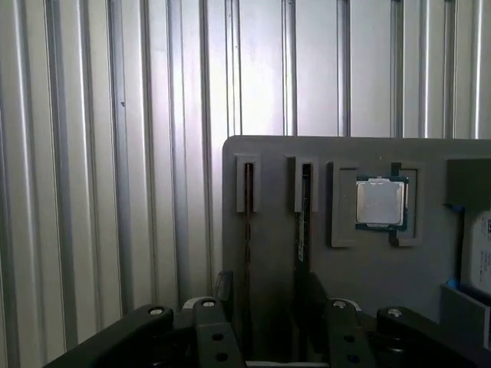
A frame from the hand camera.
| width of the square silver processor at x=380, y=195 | 0.032 m |
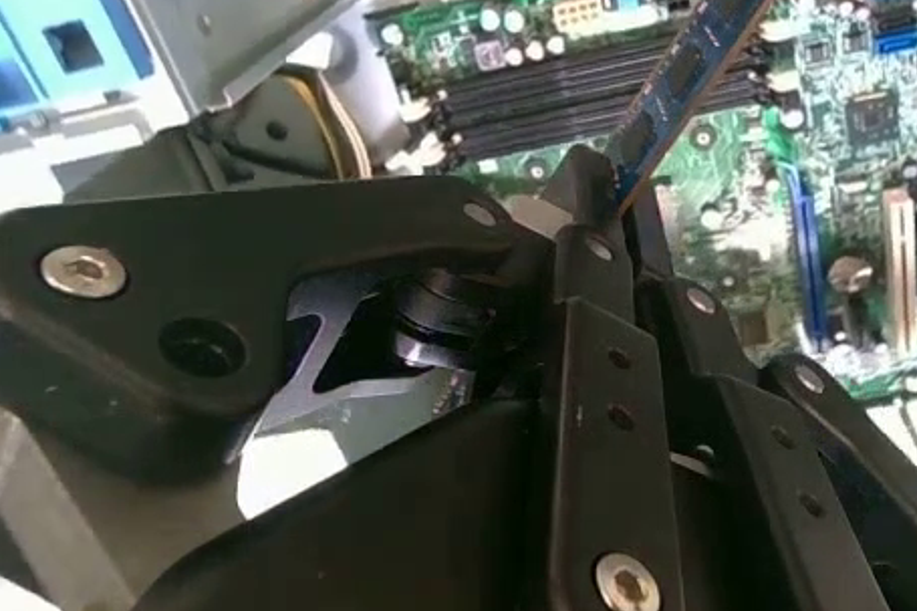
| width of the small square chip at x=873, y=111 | 0.021 m |
